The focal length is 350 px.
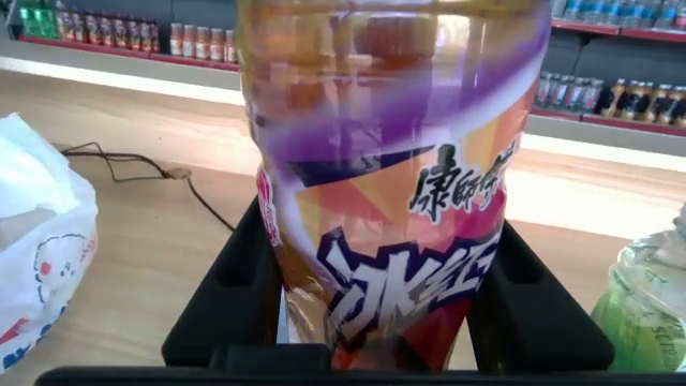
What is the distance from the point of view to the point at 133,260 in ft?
1.34

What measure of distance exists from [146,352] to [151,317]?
0.04 metres

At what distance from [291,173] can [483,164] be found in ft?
0.12

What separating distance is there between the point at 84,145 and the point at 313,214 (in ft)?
2.55

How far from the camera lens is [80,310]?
0.34m

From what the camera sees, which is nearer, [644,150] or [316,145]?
[316,145]

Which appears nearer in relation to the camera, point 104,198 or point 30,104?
point 104,198

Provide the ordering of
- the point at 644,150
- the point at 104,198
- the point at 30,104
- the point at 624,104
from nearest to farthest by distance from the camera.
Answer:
the point at 644,150
the point at 104,198
the point at 30,104
the point at 624,104

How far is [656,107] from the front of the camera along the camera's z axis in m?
1.65

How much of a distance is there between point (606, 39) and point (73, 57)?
2263 mm

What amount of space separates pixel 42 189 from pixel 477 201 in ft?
1.42

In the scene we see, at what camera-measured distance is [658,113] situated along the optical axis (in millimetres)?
1656

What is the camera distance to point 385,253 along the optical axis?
0.07m

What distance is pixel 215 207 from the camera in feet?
1.73

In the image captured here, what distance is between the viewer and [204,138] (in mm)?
617

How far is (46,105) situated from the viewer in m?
0.64

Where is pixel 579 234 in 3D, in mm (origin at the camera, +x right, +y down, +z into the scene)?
(392, 66, 570)

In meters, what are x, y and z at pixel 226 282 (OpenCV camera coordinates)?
(-0.026, 0.021, 0.081)

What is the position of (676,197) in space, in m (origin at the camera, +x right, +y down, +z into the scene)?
(0.507, 0.006, 0.523)

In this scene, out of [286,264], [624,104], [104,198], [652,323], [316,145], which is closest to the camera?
[316,145]

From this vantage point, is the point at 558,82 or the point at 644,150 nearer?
the point at 644,150

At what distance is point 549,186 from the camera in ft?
1.79

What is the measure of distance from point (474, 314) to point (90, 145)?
782 millimetres
